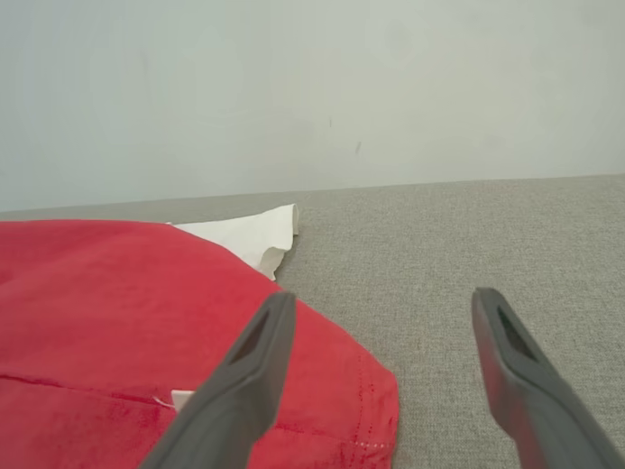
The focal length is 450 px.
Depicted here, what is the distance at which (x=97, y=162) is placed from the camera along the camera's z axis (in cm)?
75.6

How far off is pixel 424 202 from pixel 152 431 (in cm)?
29.7

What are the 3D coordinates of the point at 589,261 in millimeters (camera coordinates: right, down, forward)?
(182, 15, 262)

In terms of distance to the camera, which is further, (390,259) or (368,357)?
(390,259)

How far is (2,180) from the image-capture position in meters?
0.819

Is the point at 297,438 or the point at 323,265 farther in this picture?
the point at 323,265

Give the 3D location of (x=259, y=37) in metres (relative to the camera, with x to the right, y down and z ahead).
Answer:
(-0.062, -0.247, 0.612)

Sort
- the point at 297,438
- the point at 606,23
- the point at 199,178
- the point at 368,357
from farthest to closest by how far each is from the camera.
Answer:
the point at 199,178 > the point at 606,23 > the point at 368,357 > the point at 297,438

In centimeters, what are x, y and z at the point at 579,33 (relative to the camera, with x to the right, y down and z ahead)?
(31.4, -24.1, 49.8)

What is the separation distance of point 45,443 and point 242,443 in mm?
141

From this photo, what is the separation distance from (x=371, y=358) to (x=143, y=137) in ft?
1.997

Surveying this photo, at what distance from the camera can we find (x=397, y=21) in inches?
21.90

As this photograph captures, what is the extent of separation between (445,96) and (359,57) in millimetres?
119

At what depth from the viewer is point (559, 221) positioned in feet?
1.050

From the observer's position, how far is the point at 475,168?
59.5 centimetres

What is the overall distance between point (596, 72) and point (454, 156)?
19.9 centimetres

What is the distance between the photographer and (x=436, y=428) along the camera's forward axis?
183 mm

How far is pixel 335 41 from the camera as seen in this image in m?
0.587

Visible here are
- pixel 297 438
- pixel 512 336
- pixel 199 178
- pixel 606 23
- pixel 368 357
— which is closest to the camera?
pixel 512 336

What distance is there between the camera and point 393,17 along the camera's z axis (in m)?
0.556

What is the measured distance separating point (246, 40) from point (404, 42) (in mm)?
202

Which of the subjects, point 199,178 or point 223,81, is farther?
point 199,178

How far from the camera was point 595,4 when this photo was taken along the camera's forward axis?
48.3cm
